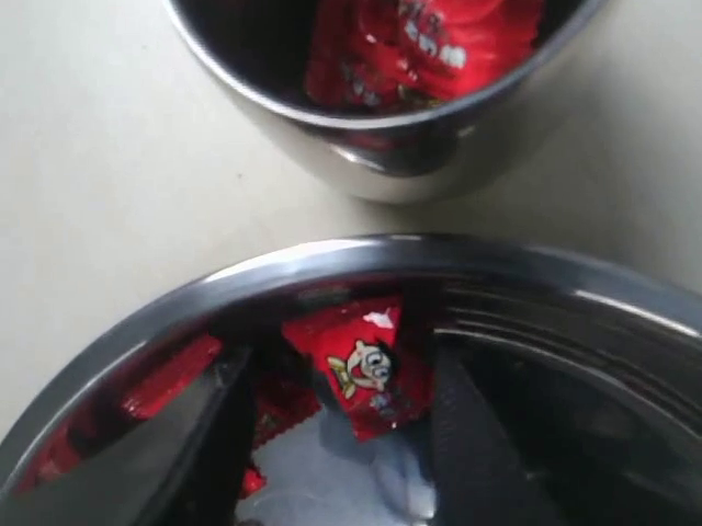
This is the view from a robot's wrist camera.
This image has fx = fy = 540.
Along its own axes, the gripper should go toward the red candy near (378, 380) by 0.007 m right and 0.001 m up.
